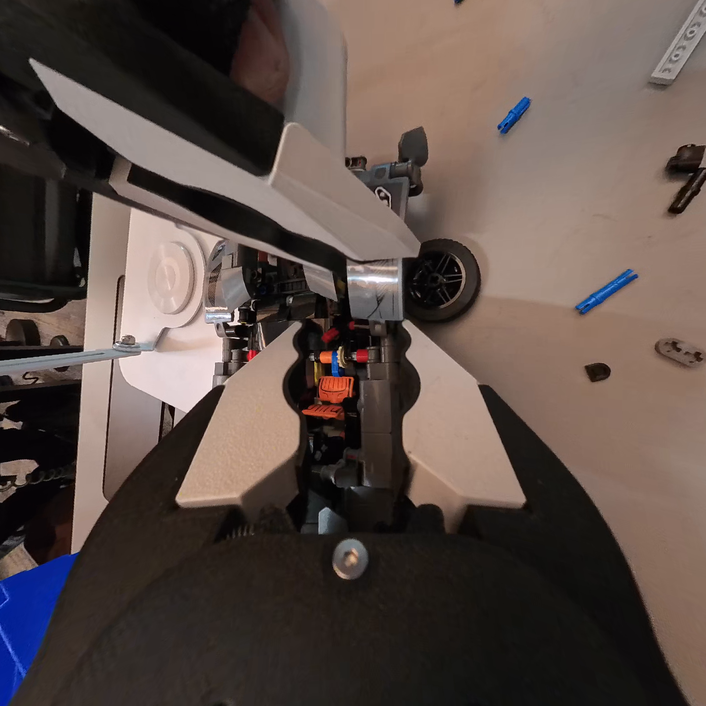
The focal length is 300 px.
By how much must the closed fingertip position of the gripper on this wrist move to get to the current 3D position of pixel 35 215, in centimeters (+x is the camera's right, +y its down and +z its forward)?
(-84.2, -34.8, 63.2)

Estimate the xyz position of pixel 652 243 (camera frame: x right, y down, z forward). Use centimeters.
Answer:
(12.7, -4.6, 12.5)

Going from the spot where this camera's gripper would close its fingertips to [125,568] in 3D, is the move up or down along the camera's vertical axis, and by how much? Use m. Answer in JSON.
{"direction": "down", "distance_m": 0.053}

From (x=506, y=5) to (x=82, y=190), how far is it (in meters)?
1.204

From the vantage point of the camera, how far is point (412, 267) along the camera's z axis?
0.524 feet

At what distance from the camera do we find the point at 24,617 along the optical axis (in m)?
0.217

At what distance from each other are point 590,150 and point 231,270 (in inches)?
7.19

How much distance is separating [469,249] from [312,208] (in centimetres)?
11.2

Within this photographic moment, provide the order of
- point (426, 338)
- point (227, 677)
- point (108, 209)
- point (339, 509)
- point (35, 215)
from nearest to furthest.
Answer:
point (227, 677), point (426, 338), point (339, 509), point (108, 209), point (35, 215)

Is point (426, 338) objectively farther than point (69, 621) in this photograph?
Yes

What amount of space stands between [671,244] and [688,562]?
0.132 m

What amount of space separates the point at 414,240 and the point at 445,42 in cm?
14.3

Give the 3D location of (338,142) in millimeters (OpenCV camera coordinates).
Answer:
(-4, -59, 83)

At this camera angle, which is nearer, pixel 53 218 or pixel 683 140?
pixel 683 140

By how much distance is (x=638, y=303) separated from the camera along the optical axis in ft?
0.420

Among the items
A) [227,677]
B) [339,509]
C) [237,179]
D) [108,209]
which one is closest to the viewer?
[227,677]

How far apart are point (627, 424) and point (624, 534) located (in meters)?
0.050

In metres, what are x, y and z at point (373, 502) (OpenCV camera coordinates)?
(0.009, 0.066, 0.131)

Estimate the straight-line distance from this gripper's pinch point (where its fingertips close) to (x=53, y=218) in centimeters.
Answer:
111.3

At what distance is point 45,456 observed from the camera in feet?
4.866

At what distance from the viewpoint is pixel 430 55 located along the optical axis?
16.3cm

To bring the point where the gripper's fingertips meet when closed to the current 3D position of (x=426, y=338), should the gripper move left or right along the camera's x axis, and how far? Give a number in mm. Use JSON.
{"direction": "right", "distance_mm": 28}

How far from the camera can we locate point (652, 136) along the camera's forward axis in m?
0.124

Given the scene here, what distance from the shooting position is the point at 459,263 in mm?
147

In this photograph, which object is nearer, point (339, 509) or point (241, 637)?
point (241, 637)

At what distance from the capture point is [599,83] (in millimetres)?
131

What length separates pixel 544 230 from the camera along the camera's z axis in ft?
0.468
